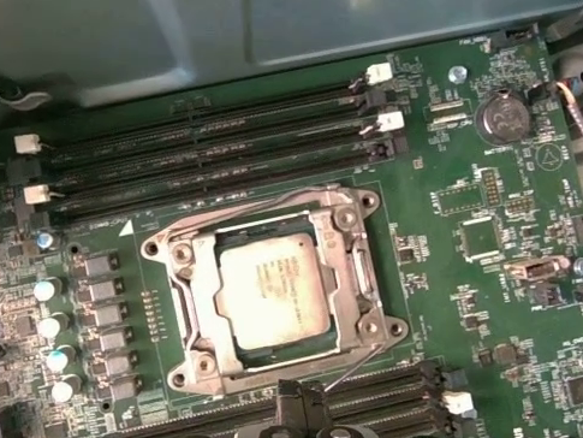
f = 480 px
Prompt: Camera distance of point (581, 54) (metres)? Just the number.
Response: 0.234

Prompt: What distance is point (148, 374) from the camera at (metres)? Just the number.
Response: 0.197

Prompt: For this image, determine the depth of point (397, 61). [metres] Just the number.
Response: 0.210

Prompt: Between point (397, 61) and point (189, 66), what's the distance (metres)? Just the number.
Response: 0.091

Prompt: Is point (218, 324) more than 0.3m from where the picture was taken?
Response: no

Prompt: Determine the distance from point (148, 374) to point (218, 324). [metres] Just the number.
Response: 0.037

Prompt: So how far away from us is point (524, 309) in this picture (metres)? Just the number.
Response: 0.211

